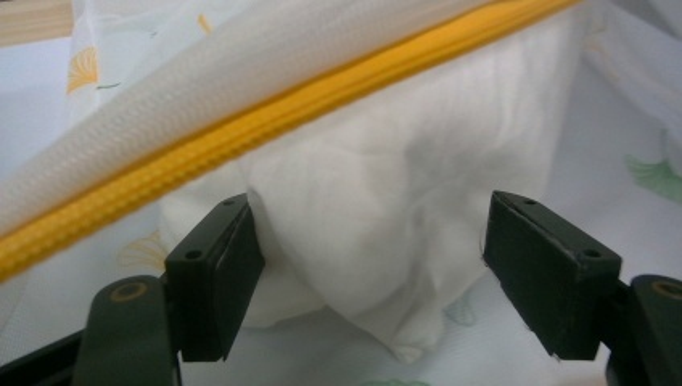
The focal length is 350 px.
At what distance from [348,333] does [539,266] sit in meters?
0.080

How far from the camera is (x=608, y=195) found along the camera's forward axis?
0.620 feet

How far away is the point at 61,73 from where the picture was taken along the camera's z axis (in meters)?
0.203

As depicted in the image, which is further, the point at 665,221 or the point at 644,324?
the point at 665,221

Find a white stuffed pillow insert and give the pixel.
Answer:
(386,234)

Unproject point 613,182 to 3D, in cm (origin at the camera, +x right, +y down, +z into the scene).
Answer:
(15.3, -0.6, 19.5)

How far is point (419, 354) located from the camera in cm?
12.0

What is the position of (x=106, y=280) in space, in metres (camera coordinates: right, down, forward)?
(-0.092, 0.034, 0.136)

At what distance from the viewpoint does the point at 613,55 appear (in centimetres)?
27.4

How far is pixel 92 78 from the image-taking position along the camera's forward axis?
0.180m

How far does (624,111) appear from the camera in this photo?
0.234m

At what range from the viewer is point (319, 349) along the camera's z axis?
0.129 m

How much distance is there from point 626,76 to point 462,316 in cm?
24.3

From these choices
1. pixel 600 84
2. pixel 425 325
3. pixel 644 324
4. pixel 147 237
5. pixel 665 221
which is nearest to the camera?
pixel 644 324

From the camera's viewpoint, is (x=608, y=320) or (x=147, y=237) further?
(x=147, y=237)

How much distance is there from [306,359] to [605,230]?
0.160m

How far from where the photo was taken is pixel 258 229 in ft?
0.312
